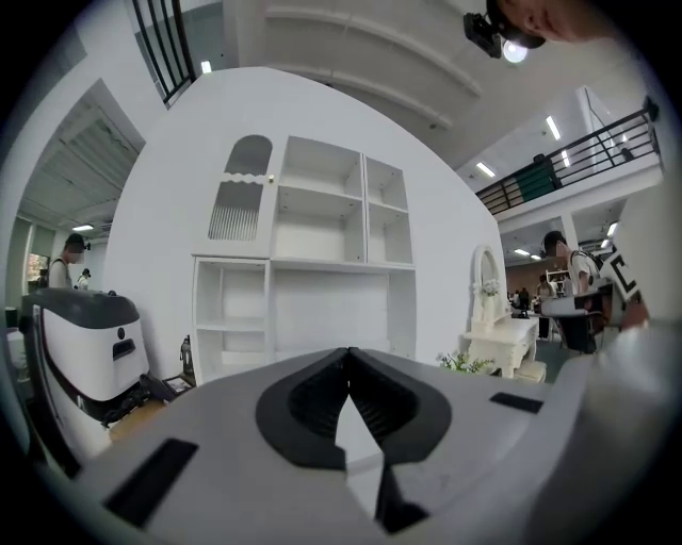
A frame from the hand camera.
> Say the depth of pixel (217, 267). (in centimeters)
approx. 61.3 cm
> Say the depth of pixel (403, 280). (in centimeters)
approx. 88.8 cm
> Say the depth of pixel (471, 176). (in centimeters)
approx. 452.9 cm
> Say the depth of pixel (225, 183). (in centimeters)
approx. 51.1 cm
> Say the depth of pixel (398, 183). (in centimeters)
approx. 91.6 cm
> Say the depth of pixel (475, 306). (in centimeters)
approx. 122.5 cm
